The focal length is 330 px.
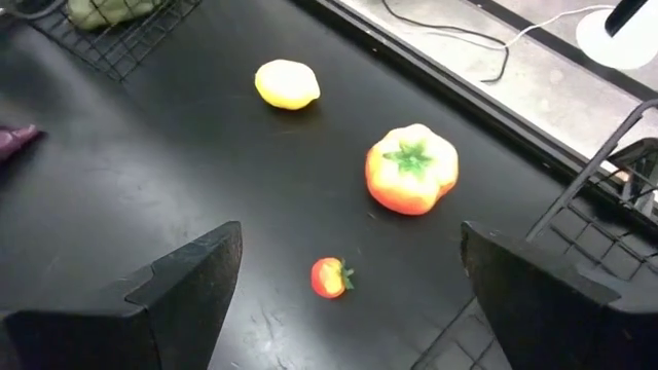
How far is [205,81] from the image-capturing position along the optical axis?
40.5 centimetres

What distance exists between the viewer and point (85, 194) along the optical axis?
1.184ft

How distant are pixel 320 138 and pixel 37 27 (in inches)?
17.27

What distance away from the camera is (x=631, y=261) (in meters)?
0.30

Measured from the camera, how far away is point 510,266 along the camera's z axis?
82mm

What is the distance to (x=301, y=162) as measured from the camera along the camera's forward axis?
1.167 ft

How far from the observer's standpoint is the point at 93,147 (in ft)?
1.26

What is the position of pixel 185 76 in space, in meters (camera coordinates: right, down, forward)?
(-0.175, -0.132, 0.410)

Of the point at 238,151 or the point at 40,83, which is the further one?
the point at 40,83

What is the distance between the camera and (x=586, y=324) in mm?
62

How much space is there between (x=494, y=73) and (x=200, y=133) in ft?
4.39

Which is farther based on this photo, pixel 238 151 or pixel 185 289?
pixel 238 151

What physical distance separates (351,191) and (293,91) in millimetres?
118

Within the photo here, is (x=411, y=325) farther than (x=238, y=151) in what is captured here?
No

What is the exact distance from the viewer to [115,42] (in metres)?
0.44

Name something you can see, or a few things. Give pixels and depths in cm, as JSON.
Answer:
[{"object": "orange-red ribbed plastic tomato", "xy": [412, 169], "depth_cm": 28.0}, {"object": "small red tomato", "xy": [329, 278], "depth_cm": 28.3}]

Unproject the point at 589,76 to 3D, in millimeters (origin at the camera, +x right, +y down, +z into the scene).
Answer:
(1033, -425, 1312)

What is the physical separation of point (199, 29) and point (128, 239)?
0.28 m
